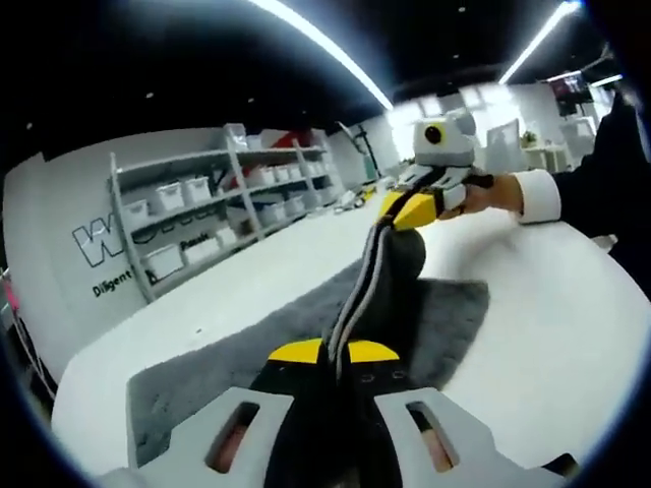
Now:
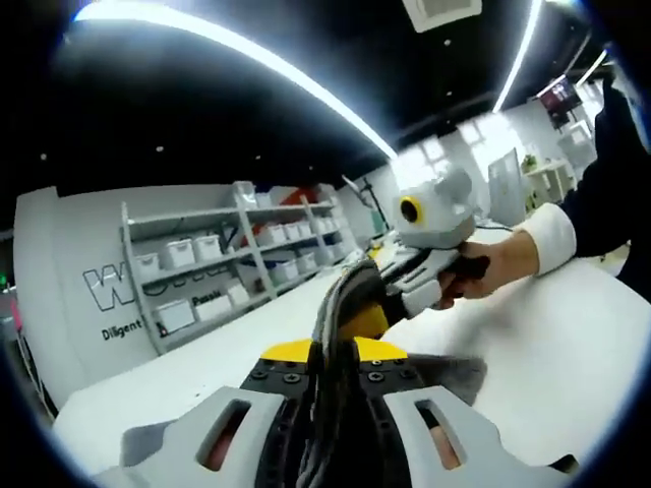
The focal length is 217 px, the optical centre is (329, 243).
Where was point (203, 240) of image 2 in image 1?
[193, 183]
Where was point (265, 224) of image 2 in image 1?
[256, 166]
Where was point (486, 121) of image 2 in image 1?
[490, 90]
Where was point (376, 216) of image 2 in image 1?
[369, 162]
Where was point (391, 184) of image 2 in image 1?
[385, 133]
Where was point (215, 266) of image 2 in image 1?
[203, 209]
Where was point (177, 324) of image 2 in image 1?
[166, 271]
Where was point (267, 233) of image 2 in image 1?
[256, 174]
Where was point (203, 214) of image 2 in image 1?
[193, 156]
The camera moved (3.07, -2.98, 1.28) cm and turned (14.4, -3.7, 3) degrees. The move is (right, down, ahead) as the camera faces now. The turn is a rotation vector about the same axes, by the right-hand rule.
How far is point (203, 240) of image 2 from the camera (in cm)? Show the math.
Same point in image 1: (193, 183)
Lens distortion: too large to triangulate
Depth ≈ 201.8 cm
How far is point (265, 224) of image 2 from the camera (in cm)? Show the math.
Same point in image 1: (256, 166)
Lens distortion: too large to triangulate
Depth ≈ 375.8 cm
